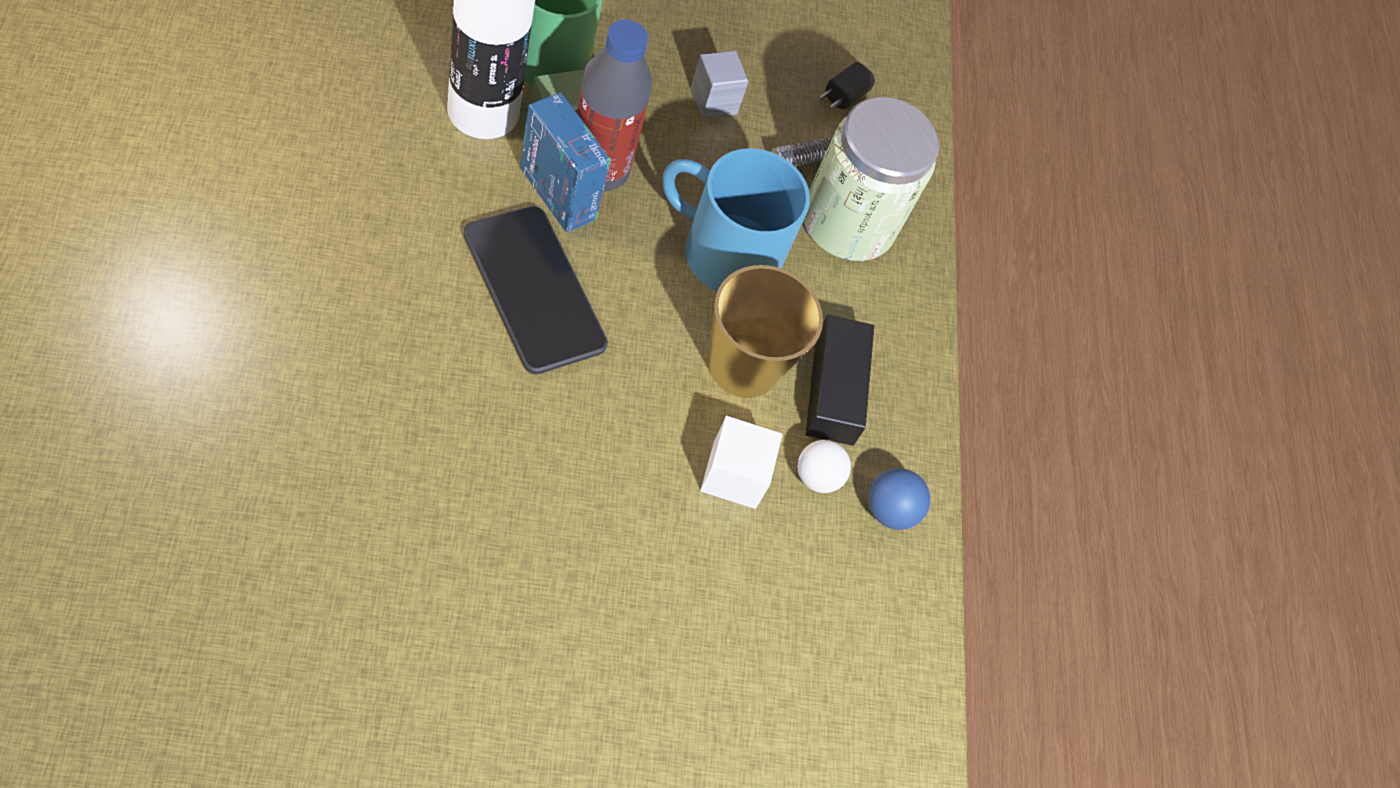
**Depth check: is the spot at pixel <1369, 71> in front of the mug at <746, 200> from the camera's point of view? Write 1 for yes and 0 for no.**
0

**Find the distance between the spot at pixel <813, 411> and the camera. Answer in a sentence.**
The range from the camera to the spot at pixel <813, 411> is 42 inches.

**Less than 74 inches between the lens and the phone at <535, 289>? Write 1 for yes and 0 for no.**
1

